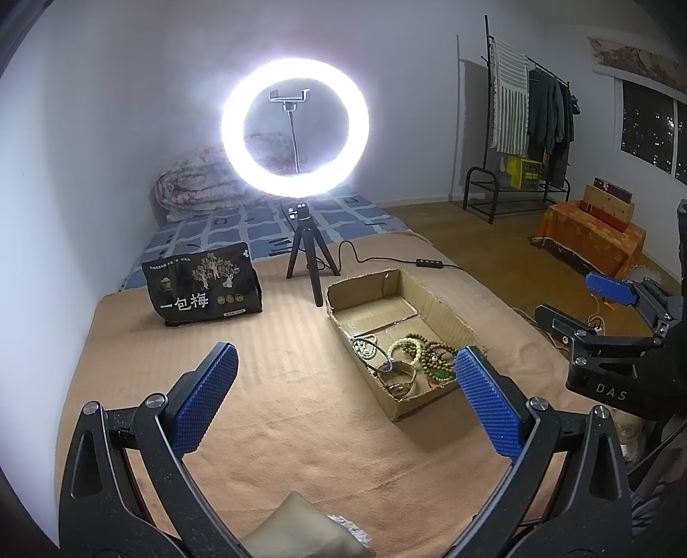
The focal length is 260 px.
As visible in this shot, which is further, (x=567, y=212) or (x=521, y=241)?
(x=521, y=241)

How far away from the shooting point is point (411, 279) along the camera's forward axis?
500 mm

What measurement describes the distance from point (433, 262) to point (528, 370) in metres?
0.365

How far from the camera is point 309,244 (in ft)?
1.716

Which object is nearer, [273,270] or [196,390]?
[196,390]

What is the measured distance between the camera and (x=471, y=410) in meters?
0.313

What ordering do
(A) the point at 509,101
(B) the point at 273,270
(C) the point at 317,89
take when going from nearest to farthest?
(C) the point at 317,89 → (B) the point at 273,270 → (A) the point at 509,101

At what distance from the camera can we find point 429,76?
60.22 inches

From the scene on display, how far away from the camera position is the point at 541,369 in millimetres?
350

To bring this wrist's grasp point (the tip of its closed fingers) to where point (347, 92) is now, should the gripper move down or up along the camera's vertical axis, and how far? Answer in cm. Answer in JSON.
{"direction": "up", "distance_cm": 34.2}

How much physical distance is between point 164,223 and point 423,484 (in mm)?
1354

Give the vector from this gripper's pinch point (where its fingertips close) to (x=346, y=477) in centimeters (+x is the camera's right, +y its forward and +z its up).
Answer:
(0.3, 11.8, -21.5)

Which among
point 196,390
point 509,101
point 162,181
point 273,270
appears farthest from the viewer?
point 509,101

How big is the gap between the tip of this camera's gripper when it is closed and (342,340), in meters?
0.312

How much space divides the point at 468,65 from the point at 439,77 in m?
0.381

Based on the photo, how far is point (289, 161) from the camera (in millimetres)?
1131

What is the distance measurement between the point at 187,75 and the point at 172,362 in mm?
1492

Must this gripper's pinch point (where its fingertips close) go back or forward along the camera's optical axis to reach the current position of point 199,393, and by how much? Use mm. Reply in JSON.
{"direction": "back", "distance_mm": 54}

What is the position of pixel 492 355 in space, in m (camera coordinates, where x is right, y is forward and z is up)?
(0.259, 0.395, -0.146)

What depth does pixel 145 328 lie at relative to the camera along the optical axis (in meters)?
0.459

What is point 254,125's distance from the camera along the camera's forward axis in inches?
50.10

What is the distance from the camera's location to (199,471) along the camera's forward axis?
9.20 inches

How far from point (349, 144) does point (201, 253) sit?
335 mm

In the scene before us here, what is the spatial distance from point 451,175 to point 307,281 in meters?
1.974

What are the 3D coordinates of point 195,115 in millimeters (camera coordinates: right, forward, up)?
(-837, 1121, 874)

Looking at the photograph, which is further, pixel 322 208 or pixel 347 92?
pixel 322 208

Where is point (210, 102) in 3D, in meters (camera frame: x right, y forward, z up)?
(-0.748, 1.120, 0.943)
